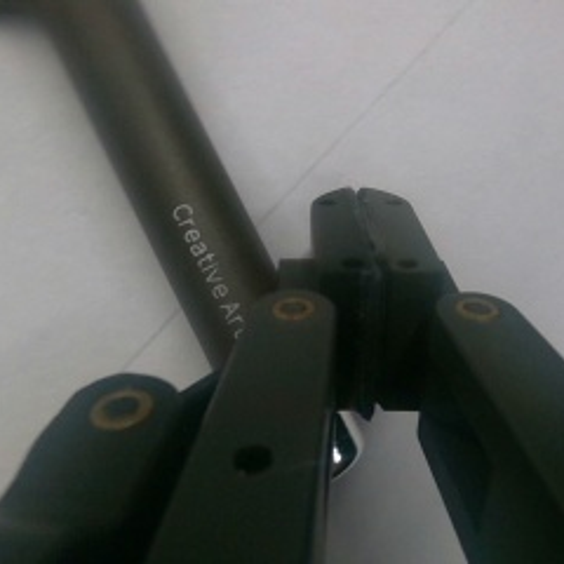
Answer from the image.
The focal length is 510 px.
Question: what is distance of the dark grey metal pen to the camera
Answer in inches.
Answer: 3.7

